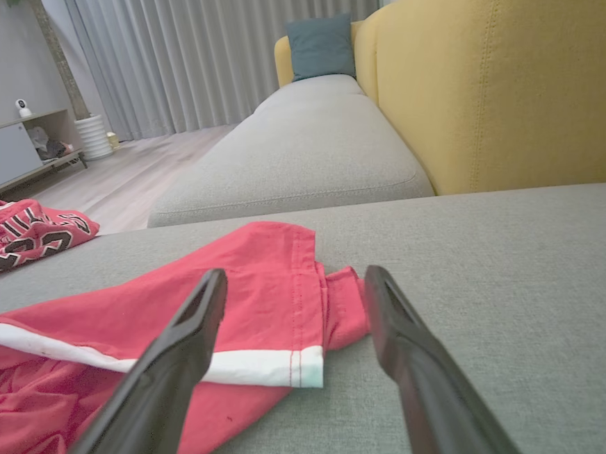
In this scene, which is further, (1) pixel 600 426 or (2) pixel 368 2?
(2) pixel 368 2

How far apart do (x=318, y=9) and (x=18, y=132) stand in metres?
2.695

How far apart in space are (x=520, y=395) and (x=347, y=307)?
4.07 inches

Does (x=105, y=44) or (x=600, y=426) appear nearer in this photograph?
(x=600, y=426)

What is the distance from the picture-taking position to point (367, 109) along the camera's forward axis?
44.39 inches

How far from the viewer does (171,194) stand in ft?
2.269

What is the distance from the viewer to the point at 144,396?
6.4 centimetres

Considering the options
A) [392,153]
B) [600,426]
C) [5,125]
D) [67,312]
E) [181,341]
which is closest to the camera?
[181,341]

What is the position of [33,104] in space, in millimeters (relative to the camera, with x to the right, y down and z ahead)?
(-2275, -1041, 2828)

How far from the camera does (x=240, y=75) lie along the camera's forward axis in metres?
3.562

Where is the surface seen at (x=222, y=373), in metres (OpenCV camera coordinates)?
(-0.045, 0.081, 0.182)

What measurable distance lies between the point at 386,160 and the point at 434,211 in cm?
29.7

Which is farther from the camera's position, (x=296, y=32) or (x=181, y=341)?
(x=296, y=32)

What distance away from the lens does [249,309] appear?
0.215 meters

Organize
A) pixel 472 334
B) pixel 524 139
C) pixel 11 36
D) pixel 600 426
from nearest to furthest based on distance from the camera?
1. pixel 600 426
2. pixel 472 334
3. pixel 524 139
4. pixel 11 36

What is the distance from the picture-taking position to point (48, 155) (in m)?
2.601

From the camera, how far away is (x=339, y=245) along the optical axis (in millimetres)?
329

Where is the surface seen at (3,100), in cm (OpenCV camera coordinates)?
(-230.7, -98.3, 255.0)

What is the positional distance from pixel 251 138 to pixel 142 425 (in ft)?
3.048

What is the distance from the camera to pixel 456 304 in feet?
0.771

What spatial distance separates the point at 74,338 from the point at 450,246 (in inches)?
11.90

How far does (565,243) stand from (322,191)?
376 mm

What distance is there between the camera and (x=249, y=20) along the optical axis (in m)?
3.356
